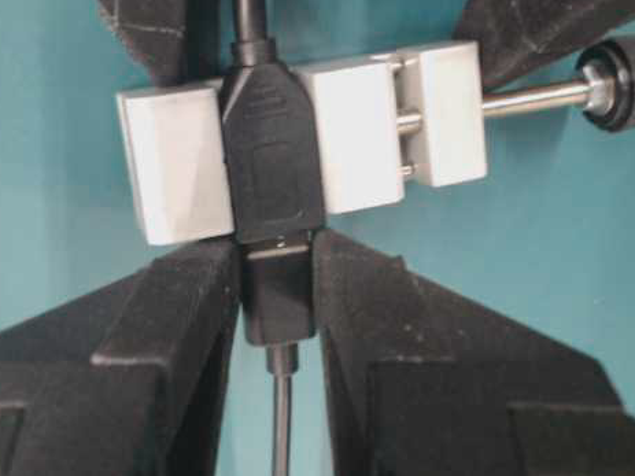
(1) How far is the point at <420, 428> away from the female connector seen at <270, 152>? Give it in inches.
Solution: 2.9 inches
(2) How far does the point at <586, 312> sit from the point at <70, 228>? Give it in inches.
Solution: 4.9 inches
(3) Tell me the distance from the viewpoint to the point at <512, 32>. Give it in inches.
Solution: 5.7 inches
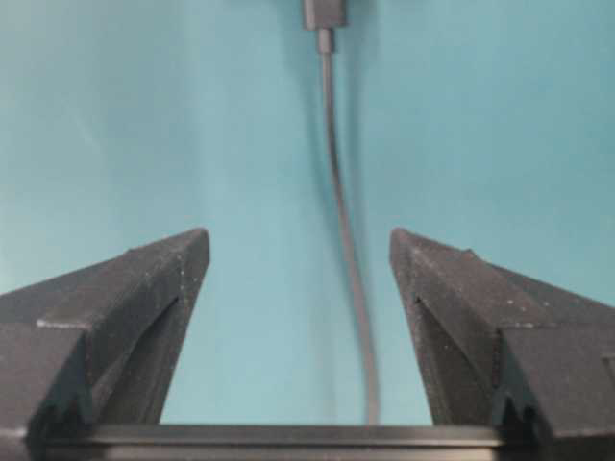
(4) How far is the point at <524, 245> away from the point at <326, 239>? Give it in inches.
Solution: 2.9 inches
(5) How far does the point at <282, 279> sit from the point at <411, 51>? Give it in inches.
Solution: 3.5 inches
(6) Tell me the distance from the viewpoint to the point at <282, 279>. Give it in inches.
Solution: 8.6 inches
